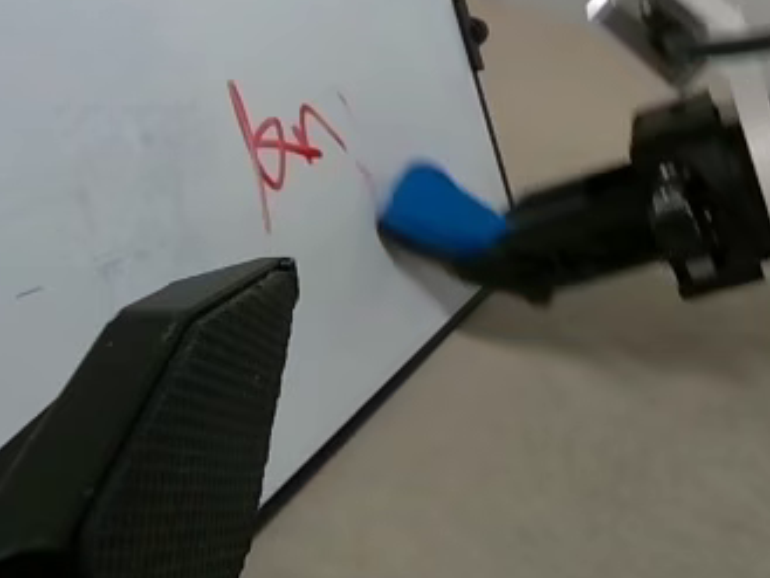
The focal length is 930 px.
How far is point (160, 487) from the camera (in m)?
0.068
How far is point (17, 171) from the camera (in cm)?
19.2
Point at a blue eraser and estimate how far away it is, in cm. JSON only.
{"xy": [429, 211], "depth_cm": 31.4}
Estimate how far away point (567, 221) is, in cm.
30.8
